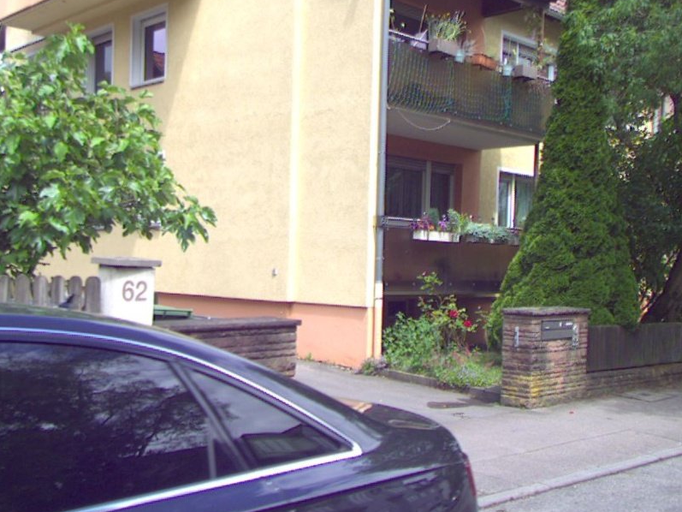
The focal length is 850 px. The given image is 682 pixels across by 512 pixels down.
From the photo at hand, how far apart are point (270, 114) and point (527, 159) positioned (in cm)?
712

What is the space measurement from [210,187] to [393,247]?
3913 mm

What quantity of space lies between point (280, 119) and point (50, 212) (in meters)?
6.38

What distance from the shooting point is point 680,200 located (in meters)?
17.1

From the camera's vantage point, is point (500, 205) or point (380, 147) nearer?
point (380, 147)

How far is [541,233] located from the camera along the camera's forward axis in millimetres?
13020

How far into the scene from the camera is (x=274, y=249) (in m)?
14.1

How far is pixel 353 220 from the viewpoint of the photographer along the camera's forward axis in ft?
43.0

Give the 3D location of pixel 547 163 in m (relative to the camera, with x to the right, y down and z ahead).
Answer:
(3.01, -1.32, 13.18)

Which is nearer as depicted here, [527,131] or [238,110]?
[238,110]

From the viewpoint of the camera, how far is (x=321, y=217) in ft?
44.6

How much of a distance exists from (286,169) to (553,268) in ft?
14.4

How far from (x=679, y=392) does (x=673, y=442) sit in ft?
11.6

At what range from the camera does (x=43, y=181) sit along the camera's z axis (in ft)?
27.6

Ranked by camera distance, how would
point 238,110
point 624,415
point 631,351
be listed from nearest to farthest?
point 624,415
point 631,351
point 238,110

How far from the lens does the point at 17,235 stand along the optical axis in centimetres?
856

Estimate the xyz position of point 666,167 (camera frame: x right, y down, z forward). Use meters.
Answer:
(5.69, -1.50, 15.99)

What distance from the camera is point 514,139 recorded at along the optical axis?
1679cm

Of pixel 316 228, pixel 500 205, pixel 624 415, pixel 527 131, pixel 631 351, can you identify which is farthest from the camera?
pixel 500 205

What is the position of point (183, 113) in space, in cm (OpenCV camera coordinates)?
(-298, -258, 1588)

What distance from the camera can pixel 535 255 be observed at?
13.0 metres

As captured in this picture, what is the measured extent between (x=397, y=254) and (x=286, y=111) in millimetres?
2916
